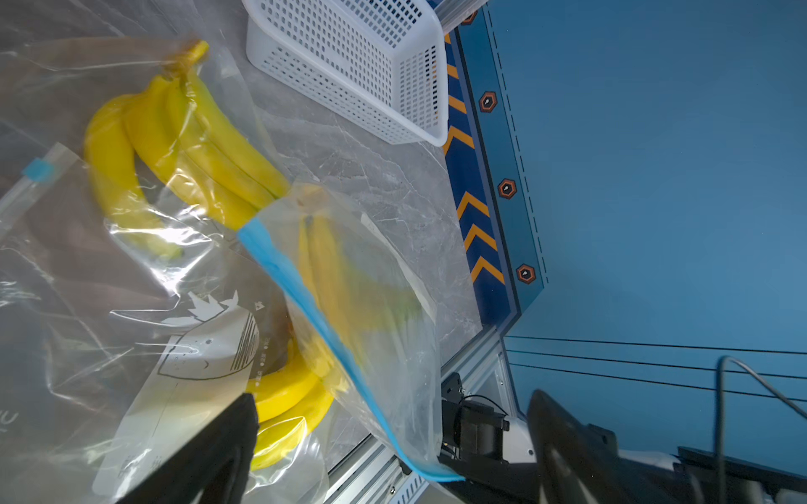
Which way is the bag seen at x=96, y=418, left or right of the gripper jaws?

left

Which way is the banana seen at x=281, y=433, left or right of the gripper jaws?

left

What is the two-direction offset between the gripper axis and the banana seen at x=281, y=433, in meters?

0.103 meters left; 0.170 meters down

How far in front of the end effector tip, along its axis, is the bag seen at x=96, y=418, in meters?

0.091 meters

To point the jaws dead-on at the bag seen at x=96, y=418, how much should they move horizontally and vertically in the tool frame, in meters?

0.253 meters left; 0.143 meters down

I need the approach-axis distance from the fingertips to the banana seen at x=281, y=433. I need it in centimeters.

9.7 centimeters

